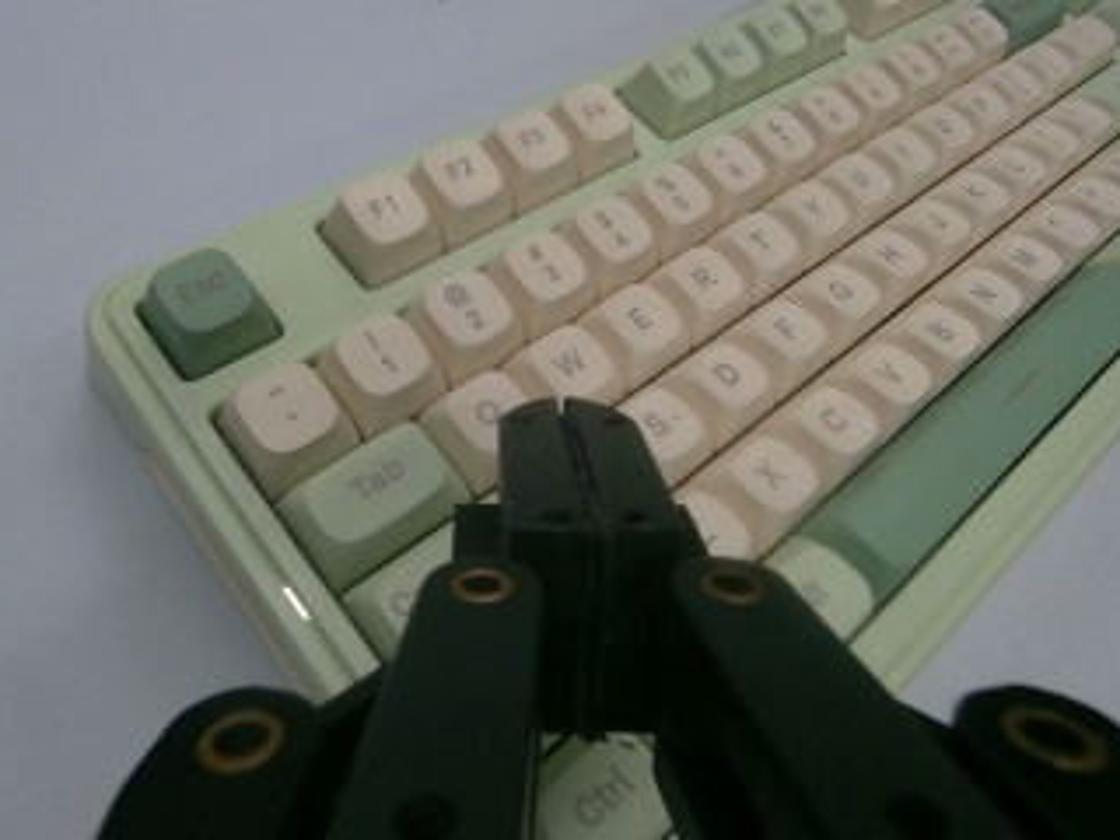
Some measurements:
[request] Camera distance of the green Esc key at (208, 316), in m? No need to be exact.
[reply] about 0.13 meters
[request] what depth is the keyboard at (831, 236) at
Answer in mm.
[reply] about 168 millimeters
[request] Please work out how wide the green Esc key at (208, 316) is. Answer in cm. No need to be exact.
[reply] about 2 centimeters
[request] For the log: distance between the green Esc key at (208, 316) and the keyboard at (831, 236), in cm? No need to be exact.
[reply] about 13 centimeters
